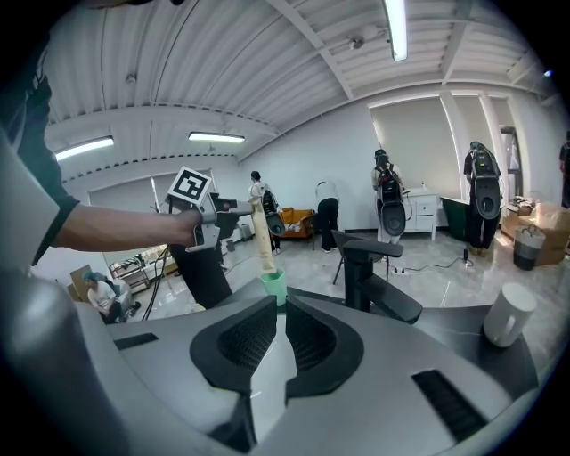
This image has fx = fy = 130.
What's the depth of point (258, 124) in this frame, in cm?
roughly 242.5 cm

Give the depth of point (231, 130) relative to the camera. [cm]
roughly 252.0 cm

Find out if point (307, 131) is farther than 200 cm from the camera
yes

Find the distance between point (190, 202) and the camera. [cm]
roughly 21.9 cm

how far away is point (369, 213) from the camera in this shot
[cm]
roughly 246.7 cm

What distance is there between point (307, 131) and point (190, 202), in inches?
roughly 130.9 in

